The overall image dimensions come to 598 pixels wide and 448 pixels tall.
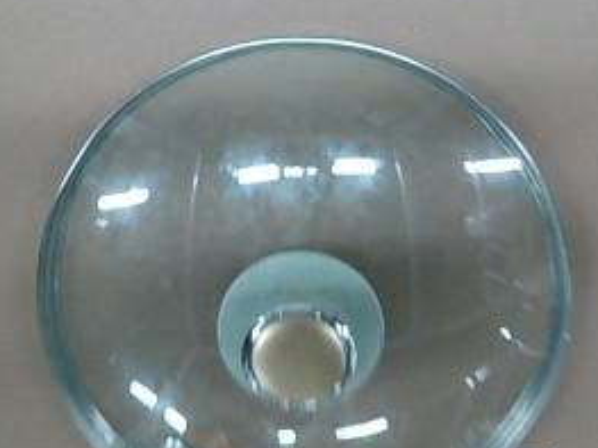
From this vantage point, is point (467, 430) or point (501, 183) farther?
point (467, 430)

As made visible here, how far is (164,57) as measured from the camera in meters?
0.377

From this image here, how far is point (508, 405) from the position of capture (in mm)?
419

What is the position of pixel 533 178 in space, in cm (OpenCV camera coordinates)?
(10.3, -2.0, 38.7)

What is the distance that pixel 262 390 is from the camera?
0.358 m

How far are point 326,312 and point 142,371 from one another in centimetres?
11.1

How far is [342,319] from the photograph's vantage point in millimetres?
356

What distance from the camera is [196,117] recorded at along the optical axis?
38.4 cm

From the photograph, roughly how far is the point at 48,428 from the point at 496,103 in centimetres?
25.7

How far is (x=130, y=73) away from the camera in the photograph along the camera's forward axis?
0.380 metres

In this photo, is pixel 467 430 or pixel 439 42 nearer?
pixel 439 42

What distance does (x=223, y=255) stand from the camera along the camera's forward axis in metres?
0.402

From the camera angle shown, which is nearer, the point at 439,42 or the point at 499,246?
the point at 439,42

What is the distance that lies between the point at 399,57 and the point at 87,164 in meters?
0.145

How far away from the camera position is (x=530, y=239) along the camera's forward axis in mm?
397

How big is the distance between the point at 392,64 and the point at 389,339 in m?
0.126

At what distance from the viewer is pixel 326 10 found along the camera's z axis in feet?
1.214

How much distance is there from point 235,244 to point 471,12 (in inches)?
5.74

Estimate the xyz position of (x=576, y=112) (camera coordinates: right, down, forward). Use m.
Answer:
(0.121, -0.049, 0.380)

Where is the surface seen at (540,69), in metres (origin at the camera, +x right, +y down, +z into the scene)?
(0.104, -0.067, 0.375)

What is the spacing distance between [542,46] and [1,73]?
0.771 ft
